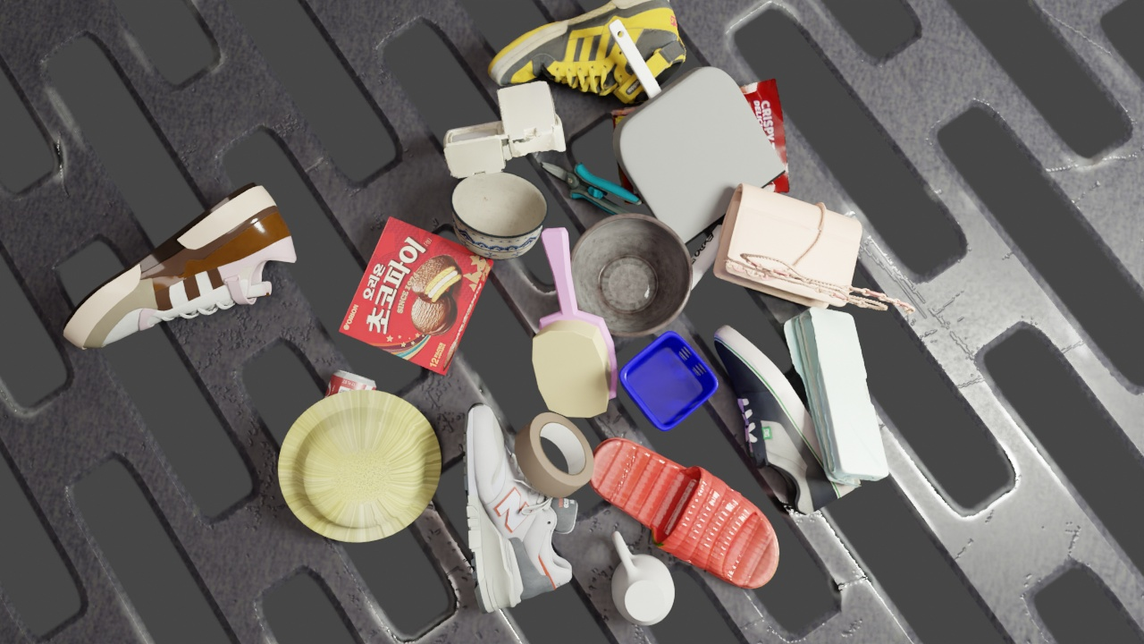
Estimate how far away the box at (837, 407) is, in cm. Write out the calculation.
Endpoints: (813, 307), (859, 484)
Real size ~ 20.3 cm
Apparent size = sqrt((859 - 813)**2 + (484 - 307)**2) = 183 px
Focal length ~ 820 px
Distance from the camera = focal length * real size / apparent size = 820 * 20.3 / 183 = 91.0 cm
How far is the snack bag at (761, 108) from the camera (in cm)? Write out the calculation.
Endpoints: (613, 127), (784, 127)
Real size ~ 20.7 cm
Apparent size = 784 - 613 = 171 px
Distance from the camera = focal length * real size / apparent size = 820 * 20.7 / 171 = 99.3 cm
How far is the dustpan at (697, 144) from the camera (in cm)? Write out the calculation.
Endpoints: (610, 24), (730, 202)
Real size ~ 24.9 cm
Apparent size = sqrt((730 - 610)**2 + (202 - 24)**2) = 215 px
Distance from the camera = focal length * real size / apparent size = 820 * 24.9 / 215 = 95.0 cm
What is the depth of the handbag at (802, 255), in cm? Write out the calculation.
Endpoints: (716, 256), (915, 310)
Real size ~ 22.7 cm
Apparent size = sqrt((915 - 716)**2 + (310 - 256)**2) = 206 px
Distance from the camera = focal length * real size / apparent size = 820 * 22.7 / 206 = 90.4 cm
